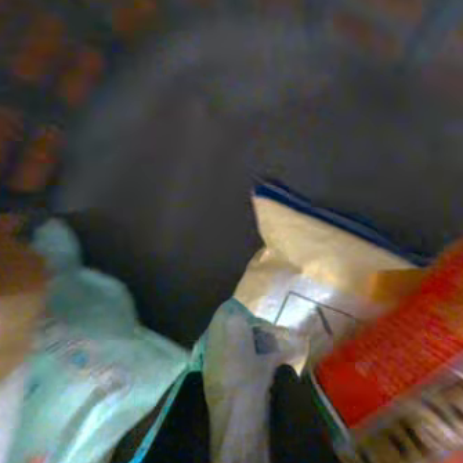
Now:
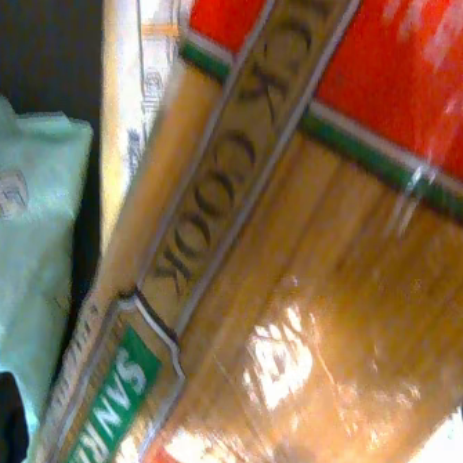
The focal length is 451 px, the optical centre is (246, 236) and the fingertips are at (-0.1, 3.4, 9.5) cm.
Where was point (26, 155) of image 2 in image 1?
[136, 356]
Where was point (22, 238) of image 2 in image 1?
[111, 419]
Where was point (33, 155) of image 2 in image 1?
[140, 356]
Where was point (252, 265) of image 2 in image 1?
out of view
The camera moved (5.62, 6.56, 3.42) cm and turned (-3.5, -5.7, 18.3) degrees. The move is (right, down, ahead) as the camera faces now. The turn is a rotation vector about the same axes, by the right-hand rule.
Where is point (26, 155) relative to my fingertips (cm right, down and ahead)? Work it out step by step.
Match in image 1: (136, 356)
Lens distortion: small
Without the rotation = (136, 356) rotated by (3.5, 5.7, -18.3) degrees = (220, 346)
Disparity in x = 220 − 26 = 194 px
Pixels from centre = 220 − 246 = -26 px
Depth = (focal length × move right − pixels from centre × move ahead) ÷ disparity = (451 × 5.62 − (-26) × 3.42) ÷ 194 = (2534.62 − (-88.92)) ÷ 194 = 2623.54 ÷ 194 = 13.5 cm
Right of the camera = (x − centre x) × depth ÷ focal length = (26 − 246) × 13.5 ÷ 451 = -6.6 cm
Down from the camera = (y − centre y) × depth ÷ focal length = (155 − 236) × 13.5 ÷ 451 = -2.4 cm
Offset = (right, down, depth) − fingertips = (-6.6, -2.4, 13.5) − (-0.1, 3.4, 9.5) = (-6.5, -5.8, 4.0) cm
Between the fingers? no
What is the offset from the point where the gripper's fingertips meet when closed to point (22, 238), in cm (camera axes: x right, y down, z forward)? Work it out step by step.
Match in image 1: (111, 419)
Lens distortion: small
Without the rotation = (111, 419) rotated by (3.5, 5.7, -18.3) degrees = (217, 410)
Disparity in x = 217 − 22 = 195 px
Pixels from centre = 217 − 246 = -29 px
Depth = (focal length × move right − pixels from centre × move ahead) ÷ disparity = (451 × 5.62 − (-29) × 3.42) ÷ 195 = (2534.62 − (-99.18)) ÷ 195 = 2633.8 ÷ 195 = 13.5 cm
Right of the camera = (x − centre x) × depth ÷ focal length = (22 − 246) × 13.5 ÷ 451 = -6.7 cm
Down from the camera = (y − centre y) × depth ÷ focal length = (238 − 236) × 13.5 ÷ 451 = 0.1 cm
Offset = (right, down, depth) − fingertips = (-6.7, 0.1, 13.5) − (-0.1, 3.4, 9.5) = (-6.6, -3.3, 4.0) cm
Between the fingers? no
